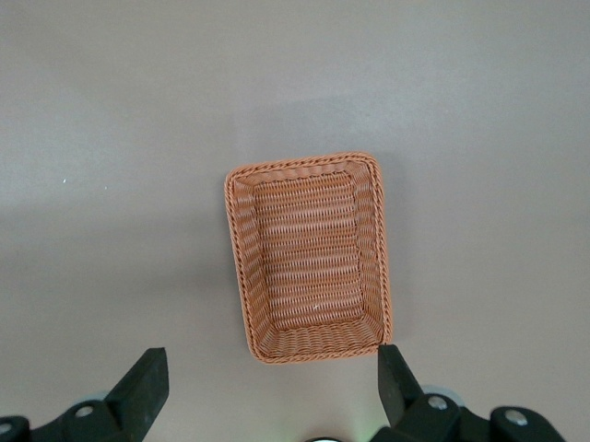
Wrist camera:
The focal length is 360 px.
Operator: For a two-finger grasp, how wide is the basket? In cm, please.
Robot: 24.1 centimetres
